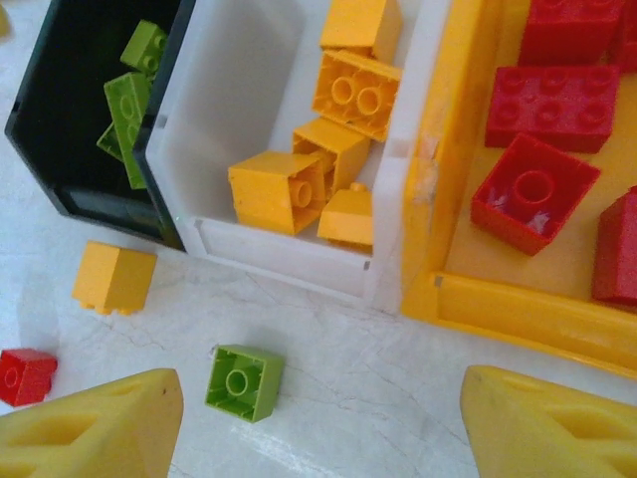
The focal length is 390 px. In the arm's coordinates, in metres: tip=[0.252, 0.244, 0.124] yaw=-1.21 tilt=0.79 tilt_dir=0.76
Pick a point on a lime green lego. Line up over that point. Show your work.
Lime green lego: at (246, 372)
Going straight down, the gripper lands at: (402, 364)
Error right in the image ≈ -0.076 m
Error up in the image ≈ -0.003 m
Image right, in the arm's axes = (cos(yaw), sin(yaw)) = (cos(-1.21), sin(-1.21)) = (0.353, -0.936)
Image up, in the arm's axes = (-sin(yaw), cos(yaw)) = (0.936, 0.353)
Move = error right × image right + error up × image up = -0.076 × (0.353, -0.936) + (-0.003) × (0.936, 0.353) = (-0.030, 0.070) m
New position = tip + move = (0.252, 0.244) + (-0.030, 0.070) = (0.222, 0.314) m
Length of the move = √((-0.030)² + 0.070²) = 0.076 m
Already lined up (within 0.02 m)? 0.076 ≥ 0.02, so no
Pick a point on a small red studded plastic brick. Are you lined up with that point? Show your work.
Small red studded plastic brick: at (562, 105)
Going straight down, the gripper lands at: (402, 364)
Error right in the image ≈ 0.081 m
Error up in the image ≈ 0.109 m
Image right, in the arm's axes = (cos(yaw), sin(yaw)) = (cos(-1.21), sin(-1.21)) = (0.353, -0.936)
Image up, in the arm's axes = (-sin(yaw), cos(yaw)) = (0.936, 0.353)
Move = error right × image right + error up × image up = 0.081 × (0.353, -0.936) + 0.109 × (0.936, 0.353) = (0.131, -0.037) m
New position = tip + move = (0.252, 0.244) + (0.131, -0.037) = (0.383, 0.207) m
Length of the move = √(0.131² + (-0.037)²) = 0.136 m
Lined up (within 0.02 m)? 0.136 ≥ 0.02, so no
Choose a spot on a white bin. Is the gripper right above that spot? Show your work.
White bin: at (240, 94)
Going straight down, the gripper lands at: (402, 364)
Error right in the image ≈ -0.070 m
Error up in the image ≈ 0.143 m
Image right, in the arm's axes = (cos(yaw), sin(yaw)) = (cos(-1.21), sin(-1.21)) = (0.353, -0.936)
Image up, in the arm's axes = (-sin(yaw), cos(yaw)) = (0.936, 0.353)
Move = error right × image right + error up × image up = -0.070 × (0.353, -0.936) + 0.143 × (0.936, 0.353) = (0.109, 0.116) m
New position = tip + move = (0.252, 0.244) + (0.109, 0.116) = (0.361, 0.360) m
Length of the move = √(0.109² + 0.116²) = 0.159 m
Lined up (within 0.02 m)? 0.159 ≥ 0.02, so no
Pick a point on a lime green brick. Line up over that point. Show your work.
Lime green brick: at (142, 54)
Going straight down, the gripper lands at: (402, 364)
Error right in the image ≈ -0.155 m
Error up in the image ≈ 0.202 m
Image right, in the arm's axes = (cos(yaw), sin(yaw)) = (cos(-1.21), sin(-1.21)) = (0.353, -0.936)
Image up, in the arm's axes = (-sin(yaw), cos(yaw)) = (0.936, 0.353)
Move = error right × image right + error up × image up = -0.155 × (0.353, -0.936) + 0.202 × (0.936, 0.353) = (0.134, 0.216) m
New position = tip + move = (0.252, 0.244) + (0.134, 0.216) = (0.386, 0.460) m
Length of the move = √(0.134² + 0.216²) = 0.254 m
Already lined up (within 0.02 m)? 0.254 ≥ 0.02, so no
